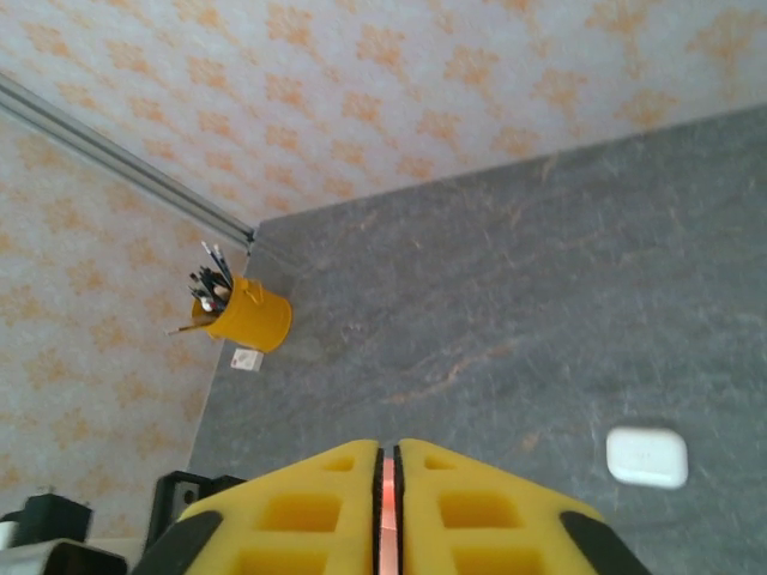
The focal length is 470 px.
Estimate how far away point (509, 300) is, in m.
0.530
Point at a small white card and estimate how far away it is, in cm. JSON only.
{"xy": [248, 361], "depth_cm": 73.2}
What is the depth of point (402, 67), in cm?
49.6
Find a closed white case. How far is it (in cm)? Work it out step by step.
Position in the image: (647, 458)
Opposite edges: (646, 485), (649, 428)
Size in pixels = sqrt((649 - 646)^2 + (485 - 428)^2) = 57 px
Actual size: about 4.6 cm
Depth = focal length * actual size / size in pixels = 470 * 4.6 / 57 = 37.9 cm
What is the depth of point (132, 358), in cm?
75.4
